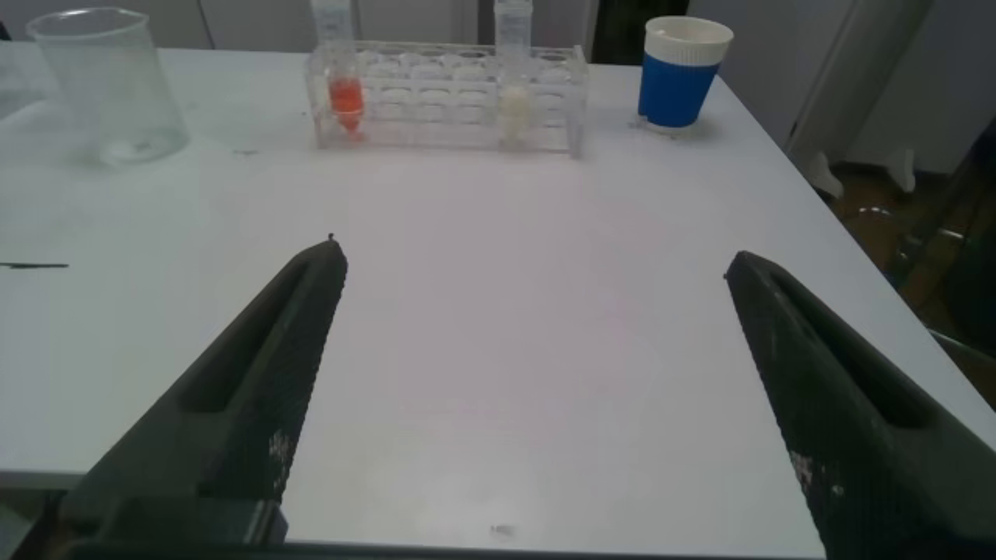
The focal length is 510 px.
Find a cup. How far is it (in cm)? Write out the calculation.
Position in the image: (687, 44)
Edge pixels: (643, 71), (711, 78)
Apparent size = sqrt((711 - 643)^2 + (78 - 71)^2) = 68 px
Actual size ≈ 6.1 cm
Distance from the camera = focal length * actual size / apparent size = 510 * 6.1 / 68 = 45.8 cm
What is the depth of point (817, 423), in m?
0.086
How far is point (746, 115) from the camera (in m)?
0.532
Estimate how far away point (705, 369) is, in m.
0.282
